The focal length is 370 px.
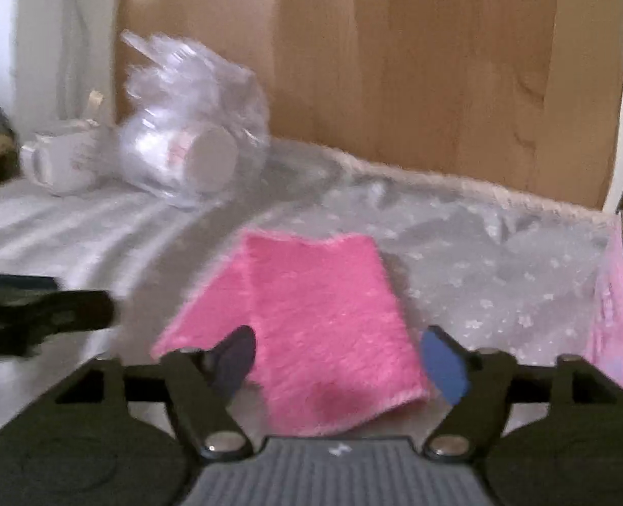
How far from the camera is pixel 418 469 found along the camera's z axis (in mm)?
50

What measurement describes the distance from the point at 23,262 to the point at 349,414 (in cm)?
29.1

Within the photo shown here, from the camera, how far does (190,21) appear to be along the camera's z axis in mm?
444

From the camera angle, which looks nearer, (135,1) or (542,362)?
(542,362)

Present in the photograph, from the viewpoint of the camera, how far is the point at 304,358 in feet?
0.615

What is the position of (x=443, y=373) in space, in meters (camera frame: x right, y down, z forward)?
(0.037, 0.035, 0.099)

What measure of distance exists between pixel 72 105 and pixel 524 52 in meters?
0.771

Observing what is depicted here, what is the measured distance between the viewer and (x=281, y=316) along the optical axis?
0.710 ft

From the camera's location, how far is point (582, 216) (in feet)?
1.095

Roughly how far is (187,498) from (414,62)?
1.339 ft

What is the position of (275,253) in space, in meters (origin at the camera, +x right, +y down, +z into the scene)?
(-0.026, 0.001, 0.272)

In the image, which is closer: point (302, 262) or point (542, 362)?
point (542, 362)

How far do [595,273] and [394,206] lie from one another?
0.748ft

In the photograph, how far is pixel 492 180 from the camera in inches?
14.80

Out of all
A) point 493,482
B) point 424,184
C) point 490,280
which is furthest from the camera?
point 424,184

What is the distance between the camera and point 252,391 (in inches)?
6.95

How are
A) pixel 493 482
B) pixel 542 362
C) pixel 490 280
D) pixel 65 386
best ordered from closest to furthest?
pixel 493 482
pixel 65 386
pixel 542 362
pixel 490 280

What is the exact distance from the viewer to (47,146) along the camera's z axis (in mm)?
375

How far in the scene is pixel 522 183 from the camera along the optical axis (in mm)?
361

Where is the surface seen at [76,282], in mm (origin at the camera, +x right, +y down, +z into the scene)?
(-174, 22, 241)

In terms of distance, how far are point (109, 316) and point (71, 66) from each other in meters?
0.706

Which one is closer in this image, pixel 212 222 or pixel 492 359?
pixel 492 359

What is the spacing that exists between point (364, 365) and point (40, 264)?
0.896 feet
